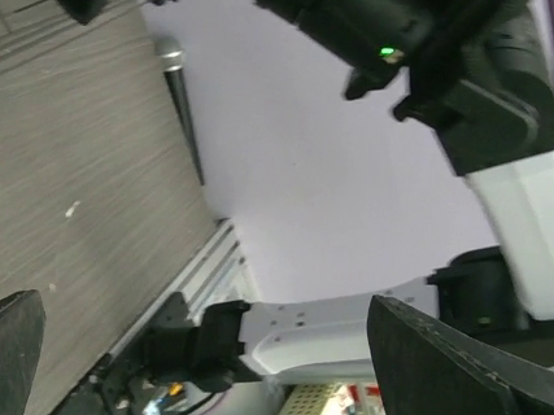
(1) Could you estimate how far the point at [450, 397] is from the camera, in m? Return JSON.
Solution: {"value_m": 0.099}
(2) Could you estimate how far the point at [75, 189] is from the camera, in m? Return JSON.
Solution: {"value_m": 0.580}
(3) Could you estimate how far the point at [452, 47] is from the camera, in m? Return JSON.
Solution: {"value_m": 0.272}
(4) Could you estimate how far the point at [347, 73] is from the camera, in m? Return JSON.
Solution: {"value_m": 0.778}
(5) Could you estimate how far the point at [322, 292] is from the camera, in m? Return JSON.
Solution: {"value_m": 0.928}
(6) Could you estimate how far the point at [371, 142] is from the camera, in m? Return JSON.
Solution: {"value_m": 0.807}
